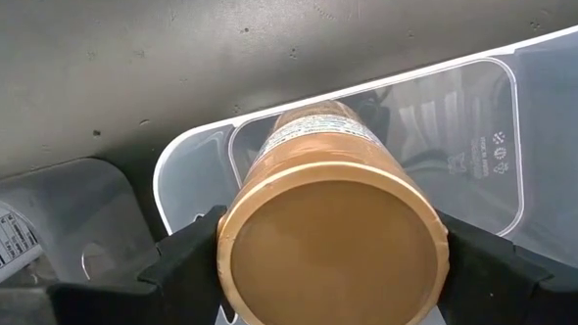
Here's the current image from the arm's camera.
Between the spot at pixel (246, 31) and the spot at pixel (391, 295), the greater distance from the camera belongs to the spot at pixel (246, 31).
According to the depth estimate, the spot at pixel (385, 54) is 181 mm from the camera.
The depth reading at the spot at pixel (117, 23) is 178 mm.
